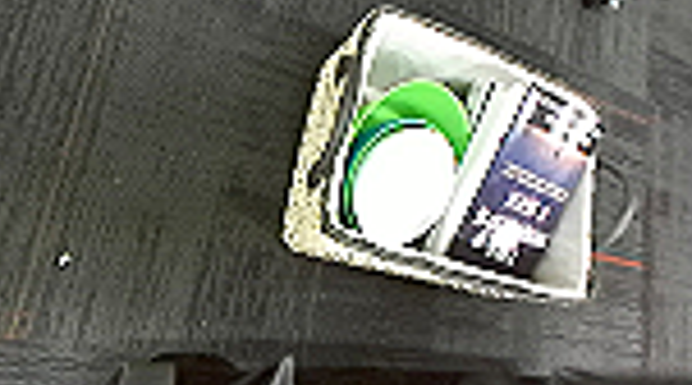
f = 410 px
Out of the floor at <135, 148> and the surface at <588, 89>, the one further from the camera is the surface at <588, 89>.
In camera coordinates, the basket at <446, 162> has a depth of 51.6 centimetres.
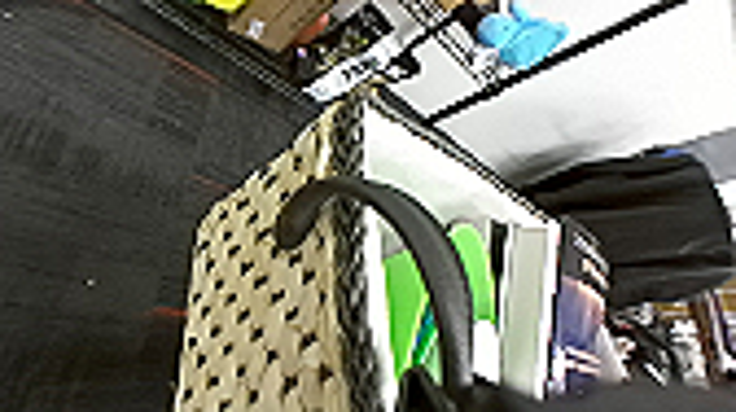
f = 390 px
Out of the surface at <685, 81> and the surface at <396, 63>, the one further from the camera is the surface at <685, 81>.
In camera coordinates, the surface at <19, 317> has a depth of 67.0 centimetres.
